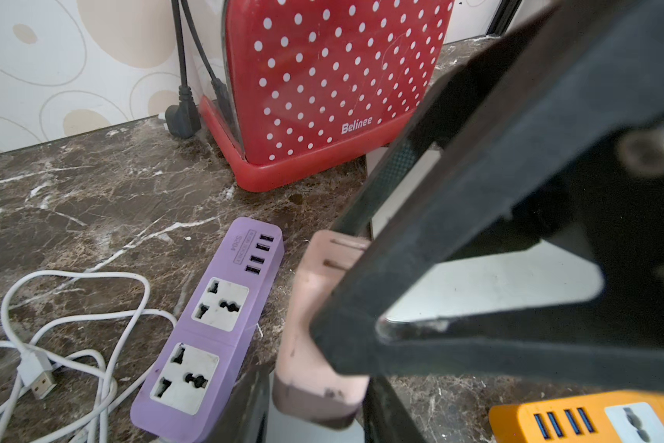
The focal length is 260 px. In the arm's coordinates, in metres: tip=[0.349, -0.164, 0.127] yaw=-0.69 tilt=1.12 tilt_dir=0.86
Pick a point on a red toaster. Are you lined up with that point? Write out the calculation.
Red toaster: pixel (328, 65)
Where the gripper would land, going straight down: (313, 378)
Gap right in the picture ≈ 0.013 m
Gap up in the picture ≈ 0.227 m
Picture right, in the arm's axes = (cos(yaw), sin(yaw)) = (cos(-0.69), sin(-0.69)) = (0.771, -0.637)
Picture up, in the arm's axes = (-sin(yaw), cos(yaw)) = (0.637, 0.771)
Move = gap right * picture right + gap up * picture up = 0.013 * (0.771, -0.637) + 0.227 * (0.637, 0.771) = (0.155, 0.167) m
New position = tip + move = (0.349, -0.164) + (0.155, 0.167) = (0.504, 0.003) m
Distance to move = sqrt(0.155^2 + 0.167^2) = 0.228 m
Lined up (within 0.02 m)? 0.228 >= 0.02, so no
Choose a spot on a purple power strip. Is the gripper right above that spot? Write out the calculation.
Purple power strip: pixel (212, 330)
Where the gripper would land, going straight down: (313, 378)
Gap right in the picture ≈ -0.070 m
Gap up in the picture ≈ 0.043 m
Picture right, in the arm's axes = (cos(yaw), sin(yaw)) = (cos(-0.69), sin(-0.69)) = (0.771, -0.637)
Picture up, in the arm's axes = (-sin(yaw), cos(yaw)) = (0.637, 0.771)
Move = gap right * picture right + gap up * picture up = -0.070 * (0.771, -0.637) + 0.043 * (0.637, 0.771) = (-0.027, 0.078) m
New position = tip + move = (0.349, -0.164) + (-0.027, 0.078) = (0.322, -0.086) m
Distance to move = sqrt((-0.027)^2 + 0.078^2) = 0.083 m
Lined up (within 0.02 m)? 0.083 >= 0.02, so no
